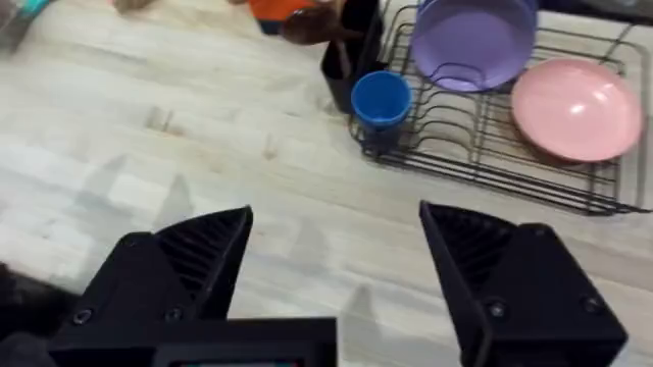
Query: Estimate the distance that separates the spot at (402, 224) and the spot at (290, 201).
A: 18 centimeters
B: 33 centimeters
Result: A
Query: Guess how far the spot at (6, 153) is from the lens.
A: 32 centimeters
B: 67 centimeters
Result: B
Query: How far is the spot at (6, 153) away from the bright blue cup located at (381, 99)?
A: 135 centimeters
B: 34 centimeters
C: 67 centimeters
Result: C
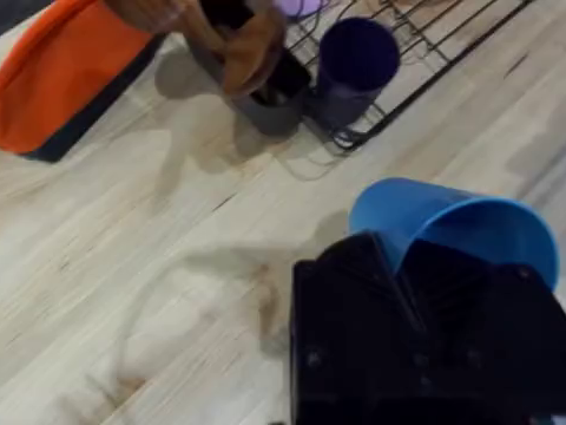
Query: Estimate the distance that separates the spot at (269, 129) and the spot at (104, 63).
A: 30 centimeters
B: 19 centimeters
Result: B
Query: Guess how far the spot at (269, 129) is from the lens.
A: 27 centimeters
B: 43 centimeters
Result: B
Query: How far is the spot at (564, 19) away from the spot at (140, 182)?
A: 119 centimeters
B: 28 centimeters
C: 58 centimeters
Result: C
